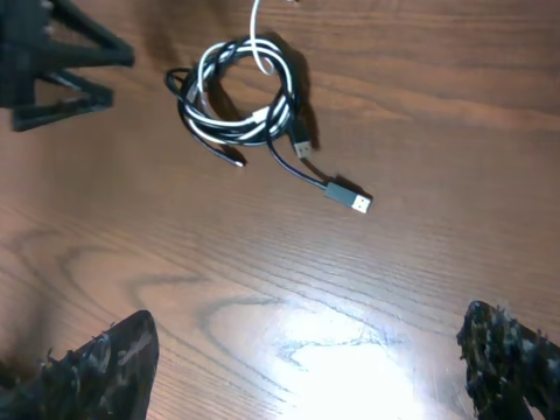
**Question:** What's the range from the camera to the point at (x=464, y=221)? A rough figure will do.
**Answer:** about 29 cm

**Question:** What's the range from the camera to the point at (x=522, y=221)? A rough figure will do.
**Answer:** about 27 cm

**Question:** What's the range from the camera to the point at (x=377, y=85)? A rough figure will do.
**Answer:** about 32 cm

